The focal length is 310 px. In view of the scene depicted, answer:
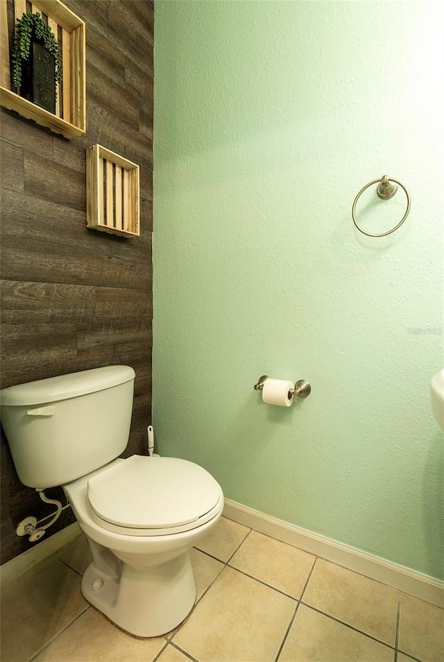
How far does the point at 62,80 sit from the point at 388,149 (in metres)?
1.15

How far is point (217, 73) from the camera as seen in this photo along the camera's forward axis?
1342mm

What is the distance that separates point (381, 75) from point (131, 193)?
102 cm

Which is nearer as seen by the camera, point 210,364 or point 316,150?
point 316,150

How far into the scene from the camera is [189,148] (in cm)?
144

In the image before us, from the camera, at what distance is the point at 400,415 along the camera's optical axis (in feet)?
3.55

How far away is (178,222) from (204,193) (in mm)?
185

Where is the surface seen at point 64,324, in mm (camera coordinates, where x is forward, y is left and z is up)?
(1197, 598, 26)

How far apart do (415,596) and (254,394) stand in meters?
0.88

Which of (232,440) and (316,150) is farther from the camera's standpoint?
(232,440)

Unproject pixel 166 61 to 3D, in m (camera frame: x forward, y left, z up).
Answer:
(1.48, 0.26, 1.27)

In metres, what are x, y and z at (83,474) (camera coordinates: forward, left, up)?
(1.08, 0.48, -0.49)

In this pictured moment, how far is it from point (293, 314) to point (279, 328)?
85 millimetres

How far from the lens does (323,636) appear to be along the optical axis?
0.97 m

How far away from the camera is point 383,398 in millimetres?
1105

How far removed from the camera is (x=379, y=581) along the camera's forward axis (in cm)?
115

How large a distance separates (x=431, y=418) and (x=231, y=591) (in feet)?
3.01

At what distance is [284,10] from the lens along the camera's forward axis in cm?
117

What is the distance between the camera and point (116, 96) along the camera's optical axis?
1343 mm

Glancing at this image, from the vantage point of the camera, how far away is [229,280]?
4.54 ft

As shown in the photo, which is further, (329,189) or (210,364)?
(210,364)
